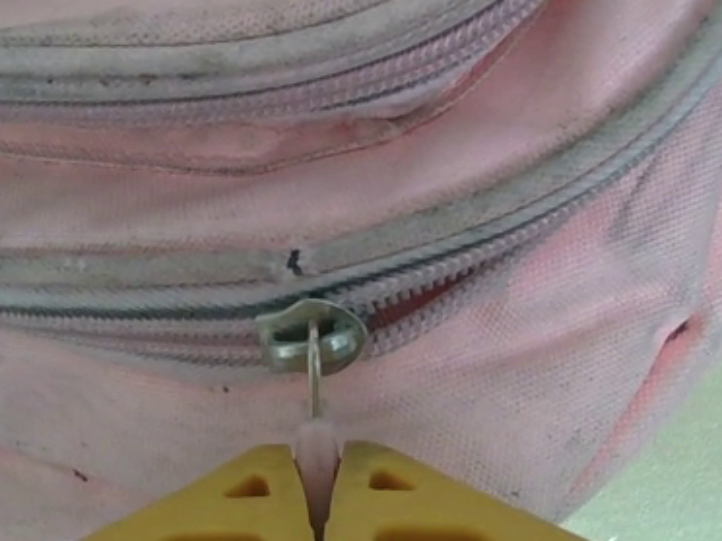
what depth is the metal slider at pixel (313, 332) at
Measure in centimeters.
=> 10.7 centimeters
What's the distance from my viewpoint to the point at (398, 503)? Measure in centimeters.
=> 7.8 centimeters
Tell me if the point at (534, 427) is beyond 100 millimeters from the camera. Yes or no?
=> yes
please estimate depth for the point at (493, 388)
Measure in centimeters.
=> 12.5 centimeters
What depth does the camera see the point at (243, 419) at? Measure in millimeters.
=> 118 millimeters
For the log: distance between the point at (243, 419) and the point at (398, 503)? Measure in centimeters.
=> 4.5 centimeters
